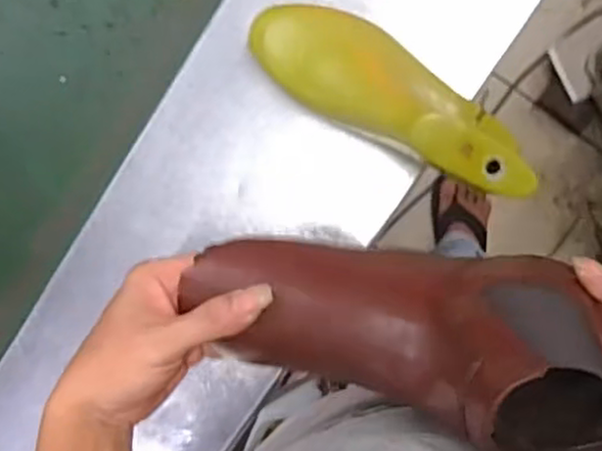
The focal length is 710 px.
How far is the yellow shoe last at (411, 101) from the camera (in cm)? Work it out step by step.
Edge pixels: (248, 33), (537, 178)
True size ≈ 27.0 cm
Size in pixels = sqrt((537 - 248)^2 + (178 - 33)^2) = 323 px
Depth = focal length * true size / size in pixels = 710 * 27.0 / 323 = 59.3 cm
